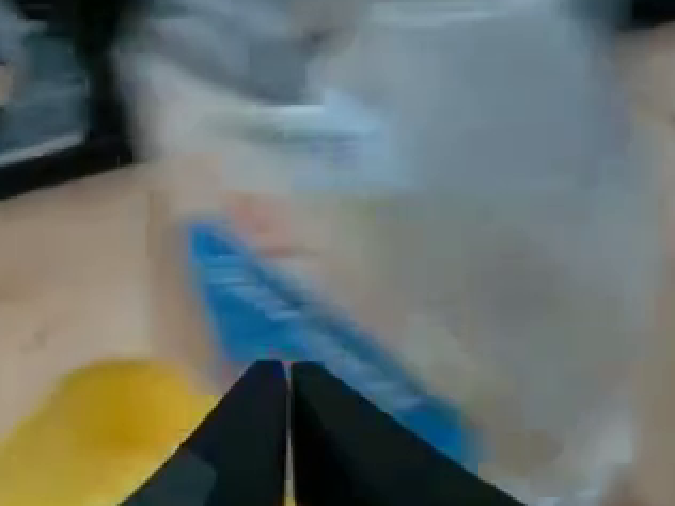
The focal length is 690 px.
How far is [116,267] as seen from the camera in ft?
0.911

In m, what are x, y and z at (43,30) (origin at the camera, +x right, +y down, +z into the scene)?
(-0.128, -0.098, 0.289)

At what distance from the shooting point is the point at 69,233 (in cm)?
29.9

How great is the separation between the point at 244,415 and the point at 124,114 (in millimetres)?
278

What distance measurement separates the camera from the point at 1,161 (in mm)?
321

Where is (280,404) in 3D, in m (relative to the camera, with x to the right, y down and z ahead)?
(-0.007, 0.019, 0.087)

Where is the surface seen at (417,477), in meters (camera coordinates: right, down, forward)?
(0.008, 0.022, 0.069)

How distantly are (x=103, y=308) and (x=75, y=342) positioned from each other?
0.060 ft

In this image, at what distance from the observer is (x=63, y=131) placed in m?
0.329

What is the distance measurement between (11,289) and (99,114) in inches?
3.88

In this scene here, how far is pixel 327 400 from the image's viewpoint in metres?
0.089

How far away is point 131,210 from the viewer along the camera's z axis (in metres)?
0.305

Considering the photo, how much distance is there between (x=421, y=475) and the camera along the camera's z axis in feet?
0.230

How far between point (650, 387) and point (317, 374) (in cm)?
15.1

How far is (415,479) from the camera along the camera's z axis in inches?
2.71

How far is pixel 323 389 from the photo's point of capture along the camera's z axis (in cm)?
9.3

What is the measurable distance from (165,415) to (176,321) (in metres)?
0.046

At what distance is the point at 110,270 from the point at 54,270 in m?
0.027
